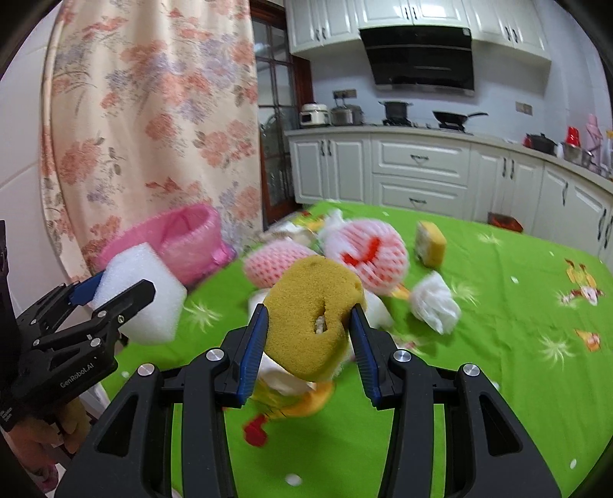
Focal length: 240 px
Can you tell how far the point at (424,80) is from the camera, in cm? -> 140.9 cm
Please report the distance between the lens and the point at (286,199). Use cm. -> 230.9 cm
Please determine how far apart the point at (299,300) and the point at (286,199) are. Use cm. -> 226.5 cm
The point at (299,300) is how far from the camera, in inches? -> 4.9 in
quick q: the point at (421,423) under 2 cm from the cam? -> no
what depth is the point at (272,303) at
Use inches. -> 4.9 in
